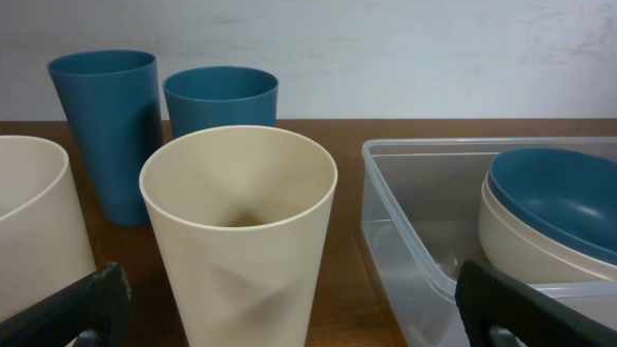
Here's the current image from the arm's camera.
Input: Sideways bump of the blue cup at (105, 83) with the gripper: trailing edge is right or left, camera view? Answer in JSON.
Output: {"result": "right"}
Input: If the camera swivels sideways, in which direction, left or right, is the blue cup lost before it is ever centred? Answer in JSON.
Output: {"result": "right"}
